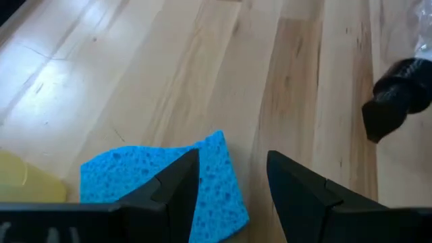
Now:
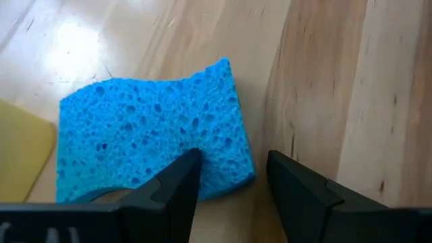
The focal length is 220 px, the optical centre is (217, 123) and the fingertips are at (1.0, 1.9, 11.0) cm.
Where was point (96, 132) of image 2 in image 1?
[115, 193]
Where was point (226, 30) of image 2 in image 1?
[217, 104]
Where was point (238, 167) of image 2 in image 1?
[238, 216]
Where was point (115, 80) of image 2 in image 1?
[130, 147]
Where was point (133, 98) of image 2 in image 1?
[146, 162]
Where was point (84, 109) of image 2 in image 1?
[103, 172]
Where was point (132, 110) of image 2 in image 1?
[146, 173]
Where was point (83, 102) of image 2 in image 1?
[102, 167]
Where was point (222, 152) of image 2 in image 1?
[223, 204]
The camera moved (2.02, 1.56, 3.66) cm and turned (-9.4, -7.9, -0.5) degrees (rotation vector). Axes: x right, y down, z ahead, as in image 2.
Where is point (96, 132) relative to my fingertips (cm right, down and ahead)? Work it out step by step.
In image 1: (115, 193)
Lens distortion: small
With the camera's turn undone = (115, 193) rotated by (9.4, 7.9, 0.5) degrees = (152, 152)
Parallax in x = 152 - 96 = 56 px
Pixels from centre = 152 - 217 = -65 px
Depth = (focal length × move right - pixels from centre × move ahead) / parallax = (220 × 2.02 - (-65) × 3.66) / 56 = (444.4 - (-237.9)) / 56 = 682.3 / 56 = 12.2 cm
Right of the camera = (x - centre x) × depth / focal length = (96 - 217) × 12.2 / 220 = -6.7 cm
Down from the camera = (y - centre y) × depth / focal length = (132 - 123) × 12.2 / 220 = 0.5 cm
From the fingertips = (right, down, depth) - fingertips = (-6.7, 0.5, 12.2) - (1.0, 1.9, 11.0) = (-7.7, -1.4, 1.2) cm
Is that point where the fingertips would close? no
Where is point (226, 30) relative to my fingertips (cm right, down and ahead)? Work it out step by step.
In image 1: (217, 104)
Lens distortion: small
With the camera's turn undone = (217, 104) rotated by (9.4, 7.9, 0.5) degrees = (248, 66)
Parallax in y = 66 - 30 = 36 px
Pixels from centre = 66 - 123 = -57 px
Depth = (focal length × move down - pixels from centre × move ahead) / parallax = (220 × 1.56 - (-57) × 3.66) / 36 = (343.2 - (-208.62)) / 36 = 551.82 / 36 = 15.3 cm
Right of the camera = (x - centre x) × depth / focal length = (226 - 217) × 15.3 / 220 = 0.6 cm
Down from the camera = (y - centre y) × depth / focal length = (30 - 123) × 15.3 / 220 = -6.5 cm
From the fingertips = (right, down, depth) - fingertips = (0.6, -6.5, 15.3) - (1.0, 1.9, 11.0) = (-0.4, -8.4, 4.3) cm
Is that point where the fingertips would close? no
